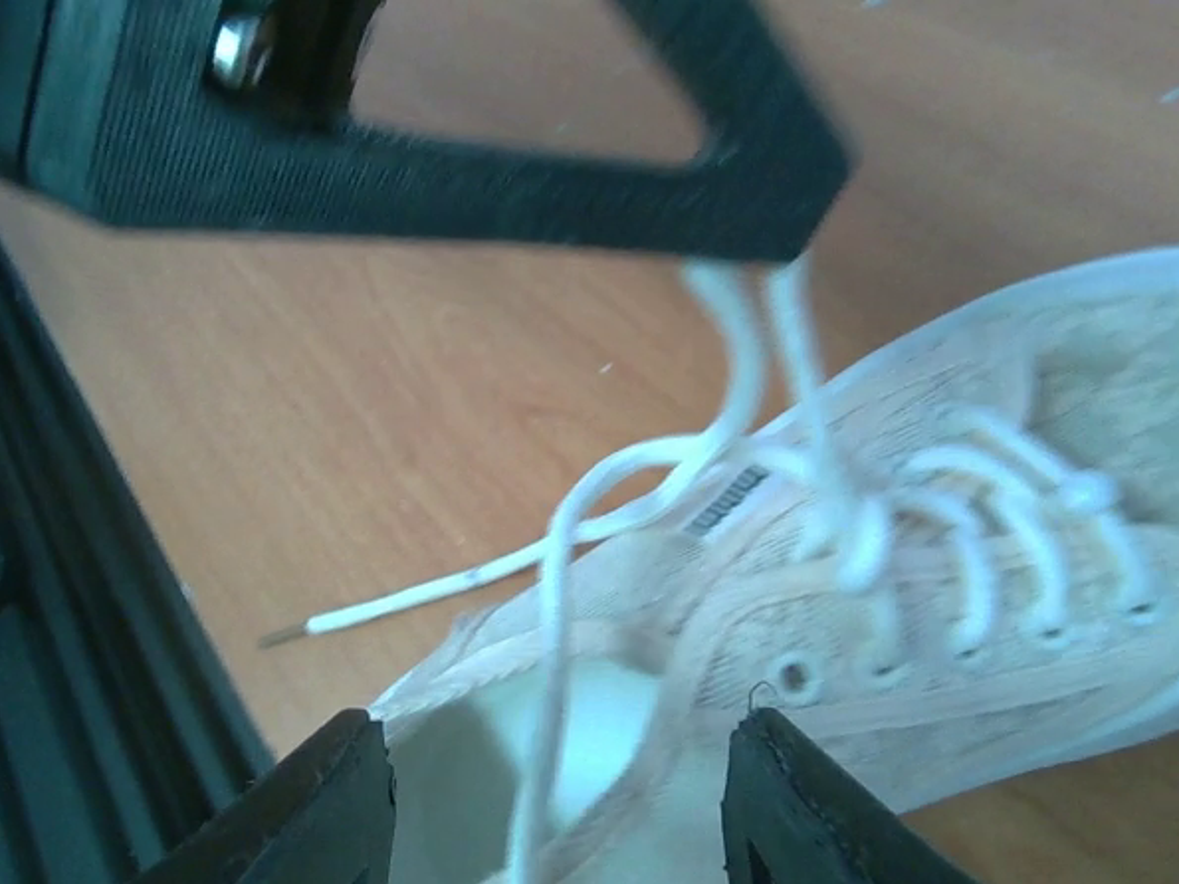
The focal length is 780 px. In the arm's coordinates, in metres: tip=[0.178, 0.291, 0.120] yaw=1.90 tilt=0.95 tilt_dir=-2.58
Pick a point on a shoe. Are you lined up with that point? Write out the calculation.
Shoe: pixel (928, 565)
Spot straight below the gripper: (622, 777)
Gap right in the picture ≈ 0.053 m
Gap up in the picture ≈ 0.035 m
Picture right, in the arm's axes = (cos(yaw), sin(yaw)) = (cos(1.90), sin(1.90)) = (-0.323, 0.946)
Picture up, in the arm's axes = (-sin(yaw), cos(yaw)) = (-0.946, -0.323)
Move = gap right * picture right + gap up * picture up = 0.053 * (-0.323, 0.946) + 0.035 * (-0.946, -0.323) = (-0.050, 0.039) m
New position = tip + move = (0.178, 0.291) + (-0.050, 0.039) = (0.128, 0.330) m
Distance to move = sqrt((-0.050)^2 + 0.039^2) = 0.063 m
Lined up (within 0.02 m)? 0.063 >= 0.02, so no
